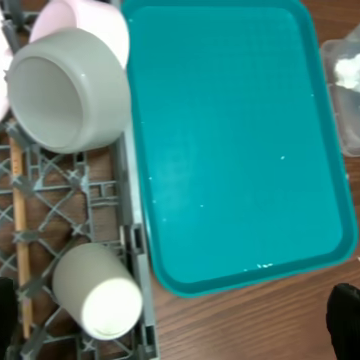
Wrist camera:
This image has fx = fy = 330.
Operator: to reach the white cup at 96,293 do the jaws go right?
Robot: Nope
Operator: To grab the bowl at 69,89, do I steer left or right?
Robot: Left
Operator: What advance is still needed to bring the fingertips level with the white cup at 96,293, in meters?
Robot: 0.136 m
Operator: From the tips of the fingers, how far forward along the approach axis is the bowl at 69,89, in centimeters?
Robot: 20.2 cm
